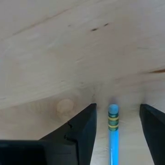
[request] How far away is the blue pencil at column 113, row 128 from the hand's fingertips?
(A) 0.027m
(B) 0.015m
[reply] B
